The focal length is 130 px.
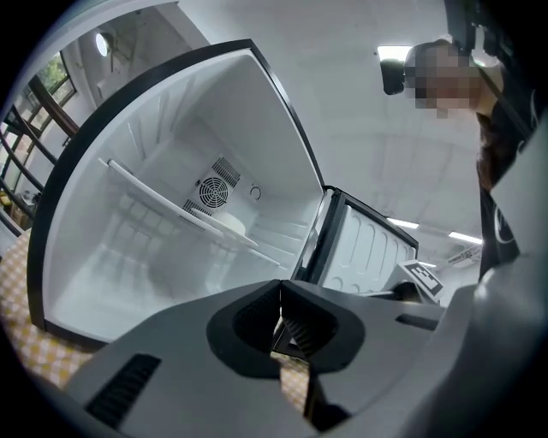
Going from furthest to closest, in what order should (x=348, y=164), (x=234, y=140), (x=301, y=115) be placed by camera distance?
(x=348, y=164), (x=301, y=115), (x=234, y=140)

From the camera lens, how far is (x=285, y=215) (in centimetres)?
39.2

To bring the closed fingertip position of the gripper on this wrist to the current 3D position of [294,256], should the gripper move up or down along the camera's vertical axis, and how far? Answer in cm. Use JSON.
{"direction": "down", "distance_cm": 3.9}

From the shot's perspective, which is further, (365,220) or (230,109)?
(365,220)

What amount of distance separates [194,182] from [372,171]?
3.580 metres

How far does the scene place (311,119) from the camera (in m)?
2.030

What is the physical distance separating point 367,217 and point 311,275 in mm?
247

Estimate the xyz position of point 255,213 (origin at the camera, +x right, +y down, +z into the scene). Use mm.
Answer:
(-76, -20, 450)

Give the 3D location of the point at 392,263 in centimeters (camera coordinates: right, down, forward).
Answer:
(36.4, 13.9, 31.7)

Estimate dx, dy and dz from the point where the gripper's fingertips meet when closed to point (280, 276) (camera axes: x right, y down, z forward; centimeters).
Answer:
(0.0, 8.8, 19.2)

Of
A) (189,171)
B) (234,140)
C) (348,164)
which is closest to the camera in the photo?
(189,171)

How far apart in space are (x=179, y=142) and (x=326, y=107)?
283.4 cm

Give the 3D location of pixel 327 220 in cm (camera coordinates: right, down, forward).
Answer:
(13.1, 0.3, 32.6)

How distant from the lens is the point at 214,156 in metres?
0.307

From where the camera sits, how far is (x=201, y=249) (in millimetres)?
322

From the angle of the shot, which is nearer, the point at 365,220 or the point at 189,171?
the point at 189,171

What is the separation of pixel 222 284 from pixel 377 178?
374.1 centimetres

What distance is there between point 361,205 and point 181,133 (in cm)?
51.2

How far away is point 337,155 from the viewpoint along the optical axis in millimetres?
2719

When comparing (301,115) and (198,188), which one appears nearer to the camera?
(198,188)

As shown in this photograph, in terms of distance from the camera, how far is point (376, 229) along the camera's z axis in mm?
339

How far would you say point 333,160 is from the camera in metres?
2.889

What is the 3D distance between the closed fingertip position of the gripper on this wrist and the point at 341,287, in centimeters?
25.9

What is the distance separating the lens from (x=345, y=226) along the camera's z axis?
1.054ft

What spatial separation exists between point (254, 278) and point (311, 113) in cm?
271.4

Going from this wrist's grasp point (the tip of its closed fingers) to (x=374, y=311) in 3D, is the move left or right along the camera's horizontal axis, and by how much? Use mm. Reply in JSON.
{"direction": "right", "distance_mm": 44}

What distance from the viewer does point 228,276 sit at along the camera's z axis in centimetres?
38.0
